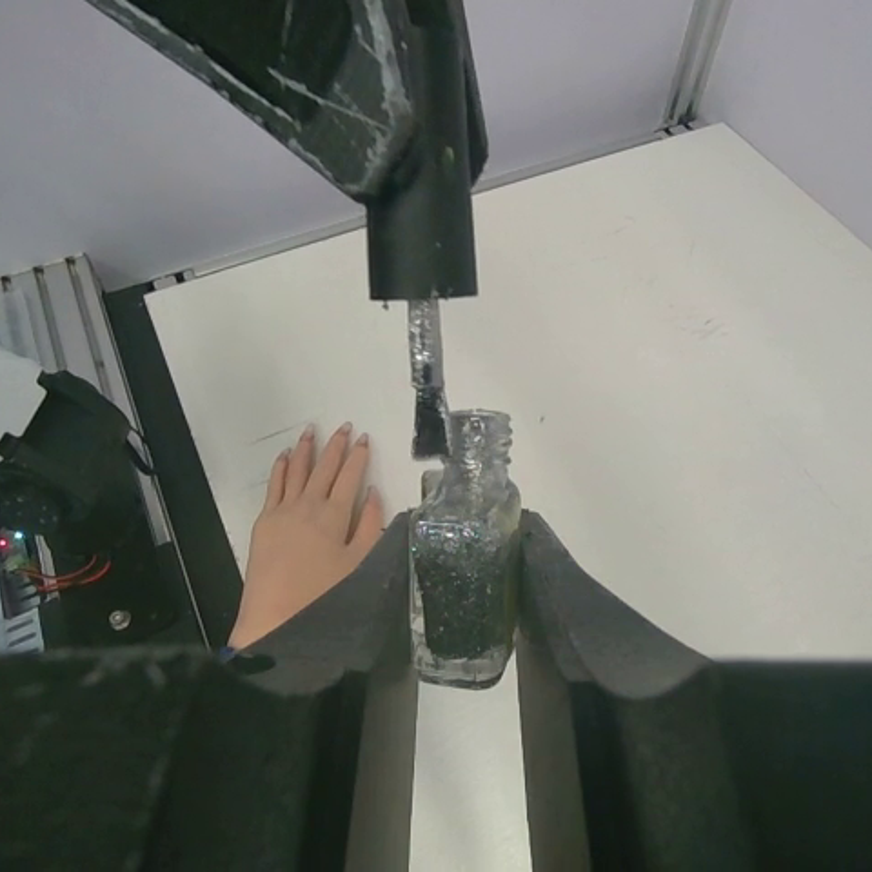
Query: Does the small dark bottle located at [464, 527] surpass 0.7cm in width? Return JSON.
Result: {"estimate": true}
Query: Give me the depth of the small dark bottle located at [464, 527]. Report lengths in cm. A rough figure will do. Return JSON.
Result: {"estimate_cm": 12}
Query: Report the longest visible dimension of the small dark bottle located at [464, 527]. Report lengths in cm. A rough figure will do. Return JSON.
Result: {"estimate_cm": 5}
